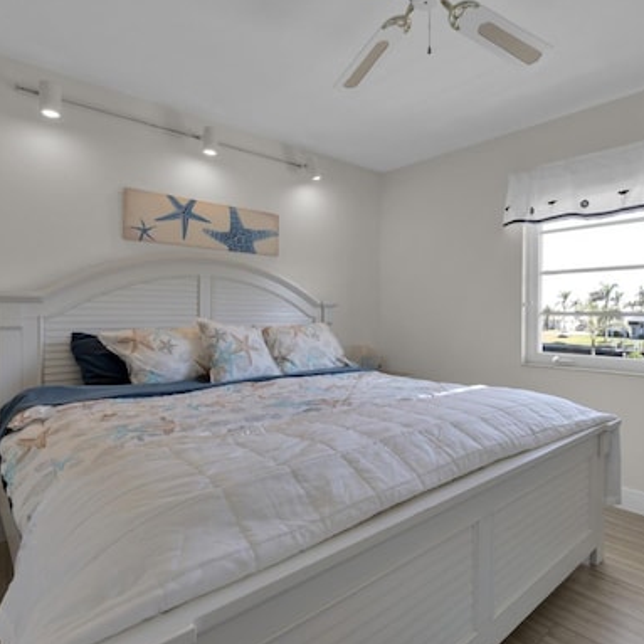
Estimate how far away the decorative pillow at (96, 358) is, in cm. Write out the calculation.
Endpoints: (71, 333), (130, 383)
True span ≈ 40.4 cm
Span in pixels = √((130 - 71)² + (383 - 333)²) = 77 px
Focal length ≈ 460 px
Depth = focal length · true span / span in pixels = 460 · 40.4 / 77 = 241.4 cm
